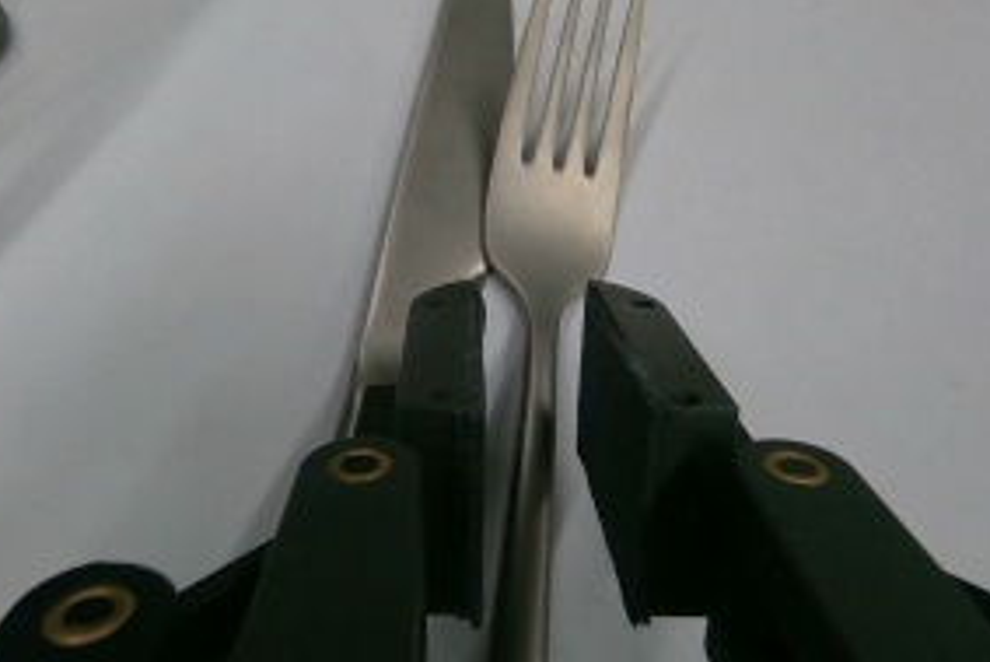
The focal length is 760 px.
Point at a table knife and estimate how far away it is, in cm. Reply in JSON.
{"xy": [446, 141], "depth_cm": 14.4}
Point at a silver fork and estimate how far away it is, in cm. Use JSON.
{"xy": [575, 141], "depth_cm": 14.4}
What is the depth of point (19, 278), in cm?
13.0
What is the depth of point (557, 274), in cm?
13.2
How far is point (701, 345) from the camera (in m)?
0.13
